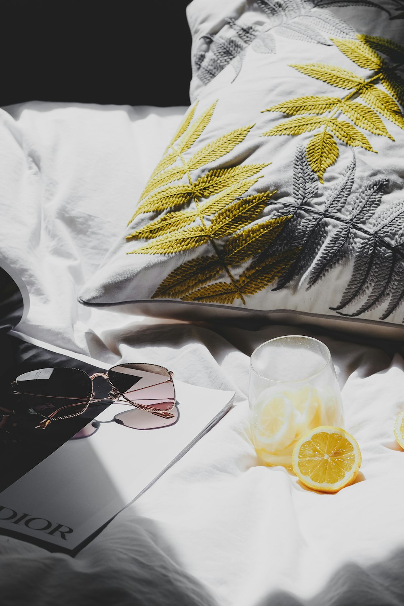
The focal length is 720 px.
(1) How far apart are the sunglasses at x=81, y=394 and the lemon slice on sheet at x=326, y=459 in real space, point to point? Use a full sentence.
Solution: The distance separating the sunglasses at x=81, y=394 and the lemon slice on sheet at x=326, y=459 is roughly 22.1 centimeters.
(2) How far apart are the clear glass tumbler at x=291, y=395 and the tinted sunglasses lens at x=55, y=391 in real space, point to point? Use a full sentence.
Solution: The distance separating the clear glass tumbler at x=291, y=395 and the tinted sunglasses lens at x=55, y=391 is roughly 21.2 centimeters.
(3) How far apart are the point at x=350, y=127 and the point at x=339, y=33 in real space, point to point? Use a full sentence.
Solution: The distance separating the point at x=350, y=127 and the point at x=339, y=33 is roughly 14.1 centimeters.
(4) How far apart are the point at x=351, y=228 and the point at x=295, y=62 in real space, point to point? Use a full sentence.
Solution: The distance separating the point at x=351, y=228 and the point at x=295, y=62 is roughly 21.6 centimeters.
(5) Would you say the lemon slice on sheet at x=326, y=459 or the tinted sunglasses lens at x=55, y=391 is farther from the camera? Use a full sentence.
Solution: Depth comparison of the lemon slice on sheet at x=326, y=459 and the tinted sunglasses lens at x=55, y=391: the farther is the tinted sunglasses lens.
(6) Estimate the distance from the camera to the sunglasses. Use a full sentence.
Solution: Measured from the camera, the sunglasses are 63.3 centimeters away.
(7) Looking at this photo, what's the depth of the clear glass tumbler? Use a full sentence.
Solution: The z-distance from the camera to the clear glass tumbler is 56.5 centimeters.
